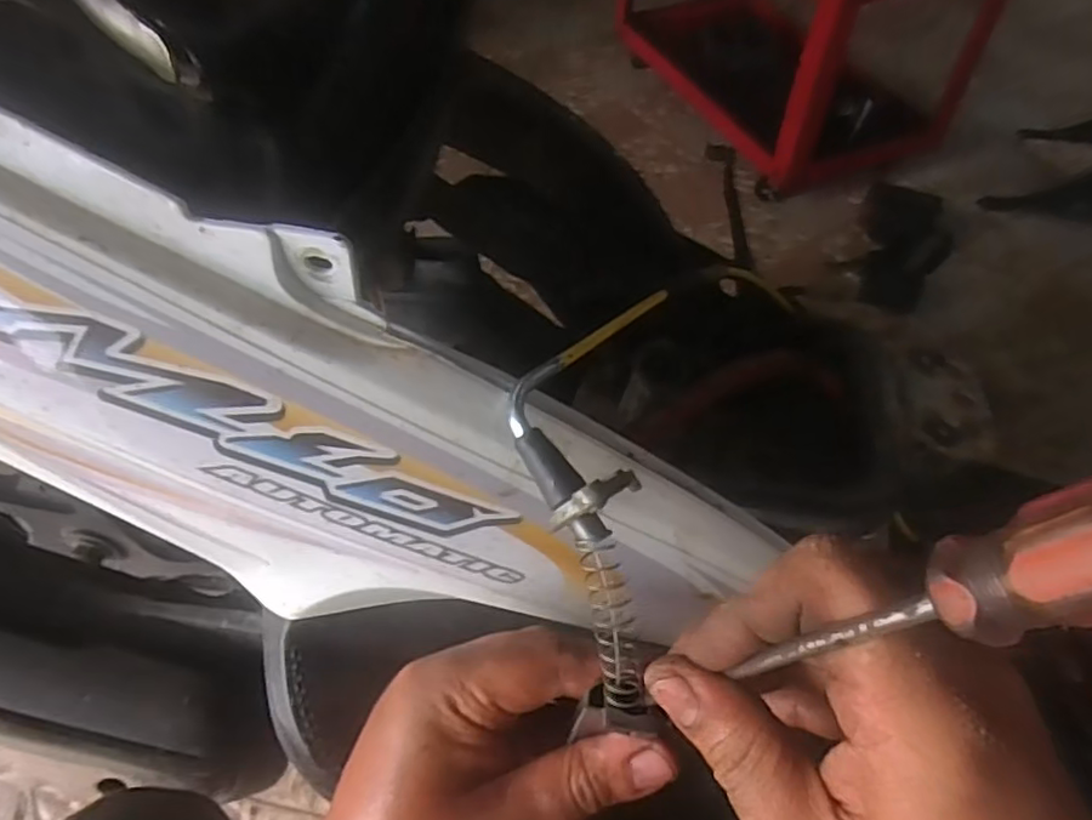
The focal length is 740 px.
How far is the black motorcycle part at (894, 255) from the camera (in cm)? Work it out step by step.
Endpoints: (920, 190), (872, 305)
Actual size: about 20.0 cm
Apparent size = sqrt((920 - 872)^2 + (305 - 190)^2) = 125 px
Distance from the camera = focal length * actual size / apparent size = 740 * 20.0 / 125 = 118.4 cm
